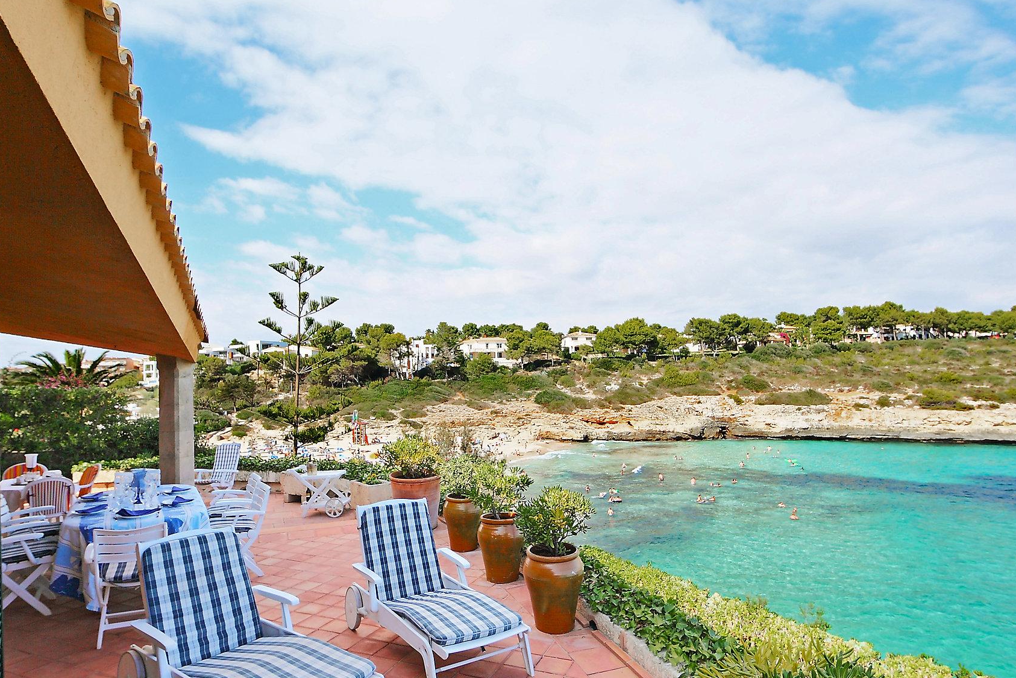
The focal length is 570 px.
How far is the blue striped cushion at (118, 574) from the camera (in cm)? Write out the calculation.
Opposite edges: (99, 575), (139, 572)
Real size ≈ 30.5 cm
Size in pixels = √((139 − 99)² + (575 − 572)²) = 40 px
Distance from the camera = focal length × real size ÷ size in pixels = 570 × 30.5 ÷ 40 = 434.6 cm
